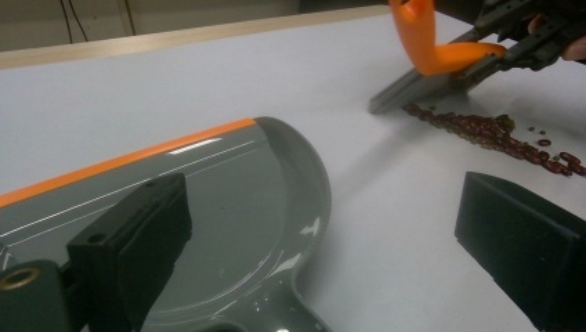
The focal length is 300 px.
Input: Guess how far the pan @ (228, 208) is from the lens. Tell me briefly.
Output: Estimated at 190 mm.
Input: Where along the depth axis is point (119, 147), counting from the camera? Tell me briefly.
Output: Point (119, 147) sits about 219 mm away.
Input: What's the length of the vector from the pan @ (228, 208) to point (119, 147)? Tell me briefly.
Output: About 100 mm.
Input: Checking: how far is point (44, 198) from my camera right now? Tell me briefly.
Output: Its depth is about 174 mm.
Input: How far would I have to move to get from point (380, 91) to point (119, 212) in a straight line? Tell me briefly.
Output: Approximately 277 mm.
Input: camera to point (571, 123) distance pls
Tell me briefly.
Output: Its depth is about 324 mm.
